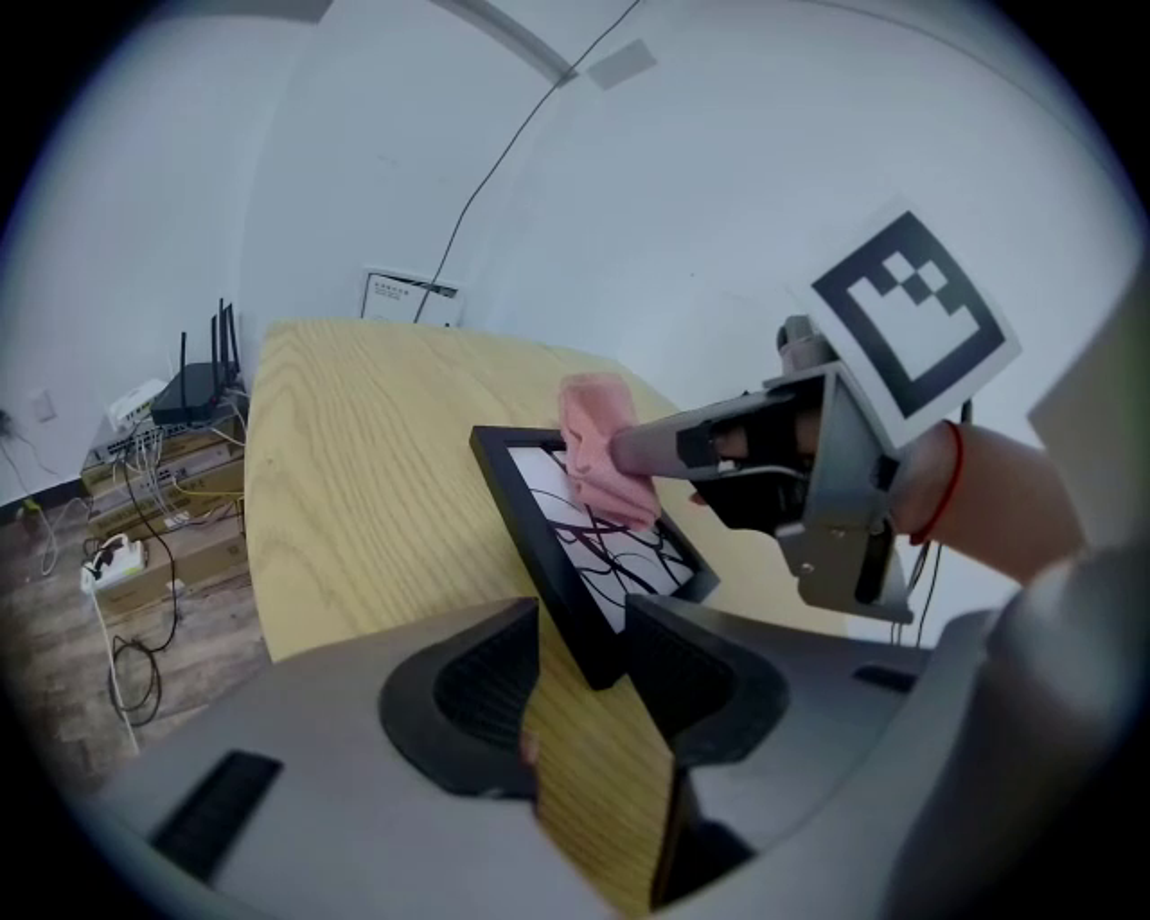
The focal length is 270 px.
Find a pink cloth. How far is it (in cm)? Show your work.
Position in the image: (602, 457)
Edge pixels: (582, 375), (622, 526)
Size in pixels = √((622 − 582)² + (526 − 375)²) = 156 px
True size ≈ 10.1 cm
Depth = focal length × true size / size in pixels = 270 × 10.1 / 156 = 17.5 cm
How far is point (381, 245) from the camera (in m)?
0.512
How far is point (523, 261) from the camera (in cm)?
71.6
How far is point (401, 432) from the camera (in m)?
0.149
